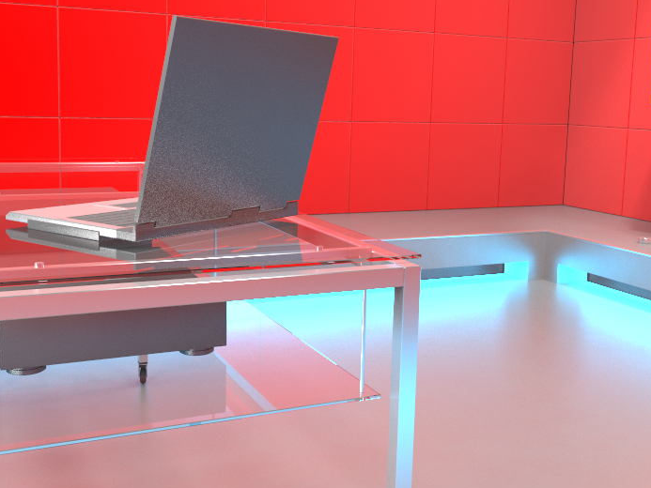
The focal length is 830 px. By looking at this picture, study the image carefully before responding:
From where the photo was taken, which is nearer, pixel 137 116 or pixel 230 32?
pixel 230 32

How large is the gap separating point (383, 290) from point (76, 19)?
1880 mm

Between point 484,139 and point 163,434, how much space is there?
10.4 ft

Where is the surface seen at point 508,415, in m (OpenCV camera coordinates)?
(0.52, 0.49, 2.38)

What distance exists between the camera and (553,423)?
7.64 ft

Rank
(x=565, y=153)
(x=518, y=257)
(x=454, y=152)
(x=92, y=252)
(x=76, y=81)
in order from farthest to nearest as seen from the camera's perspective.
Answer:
(x=565, y=153) > (x=454, y=152) > (x=518, y=257) > (x=76, y=81) > (x=92, y=252)

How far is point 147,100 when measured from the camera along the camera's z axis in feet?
13.1

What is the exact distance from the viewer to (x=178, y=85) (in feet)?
3.32

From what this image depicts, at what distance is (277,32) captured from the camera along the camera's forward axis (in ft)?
3.68

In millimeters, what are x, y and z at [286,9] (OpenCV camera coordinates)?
(-201, -1195, 4204)

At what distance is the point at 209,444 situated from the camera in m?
2.15

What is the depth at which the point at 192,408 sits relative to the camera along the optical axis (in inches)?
43.0

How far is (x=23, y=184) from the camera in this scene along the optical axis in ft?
5.58

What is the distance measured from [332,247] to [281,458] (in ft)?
3.67

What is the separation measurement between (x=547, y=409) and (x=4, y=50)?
9.09 feet

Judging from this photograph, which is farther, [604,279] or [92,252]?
[604,279]

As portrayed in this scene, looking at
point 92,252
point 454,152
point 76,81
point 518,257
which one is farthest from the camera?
point 454,152

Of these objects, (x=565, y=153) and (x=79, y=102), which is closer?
(x=79, y=102)

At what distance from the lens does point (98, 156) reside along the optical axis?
12.9ft

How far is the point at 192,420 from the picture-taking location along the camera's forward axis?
3.45 feet

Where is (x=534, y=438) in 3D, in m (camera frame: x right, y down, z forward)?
(0.55, 0.52, 2.22)

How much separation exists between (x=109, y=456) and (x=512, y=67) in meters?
3.58

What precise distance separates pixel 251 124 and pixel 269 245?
180mm
